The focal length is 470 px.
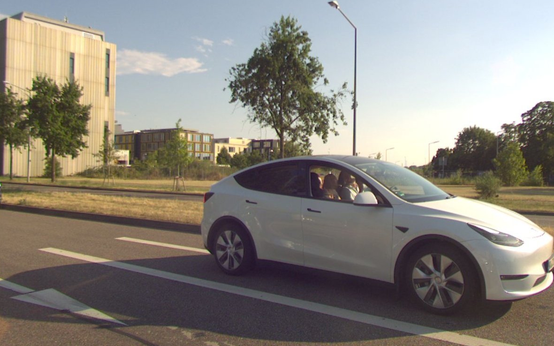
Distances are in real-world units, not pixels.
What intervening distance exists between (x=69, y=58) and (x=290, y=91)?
6189 cm

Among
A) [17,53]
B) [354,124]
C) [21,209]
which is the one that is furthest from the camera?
[17,53]

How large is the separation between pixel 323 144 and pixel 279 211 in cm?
2179

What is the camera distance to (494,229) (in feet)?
14.1

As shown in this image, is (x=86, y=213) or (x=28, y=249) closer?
(x=28, y=249)

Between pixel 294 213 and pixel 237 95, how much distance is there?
73.0ft

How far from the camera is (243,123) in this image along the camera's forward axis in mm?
29511

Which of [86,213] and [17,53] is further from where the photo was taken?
[17,53]

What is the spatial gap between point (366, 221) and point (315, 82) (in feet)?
87.9

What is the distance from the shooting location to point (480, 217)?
453 cm

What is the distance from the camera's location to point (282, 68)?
26.8 metres

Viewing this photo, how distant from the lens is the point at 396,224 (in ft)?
15.8

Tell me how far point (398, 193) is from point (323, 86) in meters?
23.1

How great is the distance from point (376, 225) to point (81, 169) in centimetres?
8337

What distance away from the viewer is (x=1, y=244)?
31.1 ft

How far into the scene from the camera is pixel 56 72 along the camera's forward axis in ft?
254

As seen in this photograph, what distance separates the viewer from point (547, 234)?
4.64 meters

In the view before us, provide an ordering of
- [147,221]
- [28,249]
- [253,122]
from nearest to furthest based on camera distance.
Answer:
[28,249] → [147,221] → [253,122]

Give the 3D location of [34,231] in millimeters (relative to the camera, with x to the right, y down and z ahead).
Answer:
(-5719, 1334, 11356)

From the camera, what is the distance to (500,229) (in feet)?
14.6

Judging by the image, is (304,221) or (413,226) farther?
(304,221)

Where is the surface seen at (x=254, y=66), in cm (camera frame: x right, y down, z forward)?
(-128, -600, 2699)

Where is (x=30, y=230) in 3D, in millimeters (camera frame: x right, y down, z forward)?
(-5892, 1329, 11534)
